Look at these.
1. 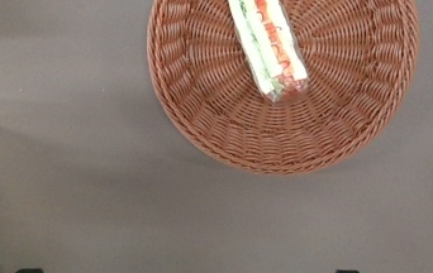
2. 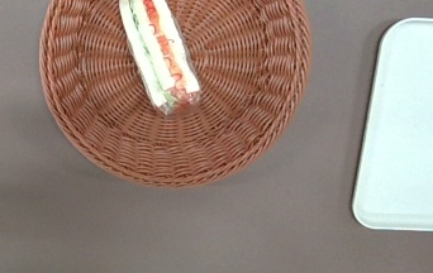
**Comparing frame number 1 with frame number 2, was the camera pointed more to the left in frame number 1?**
Yes

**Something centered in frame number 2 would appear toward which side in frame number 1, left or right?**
Right

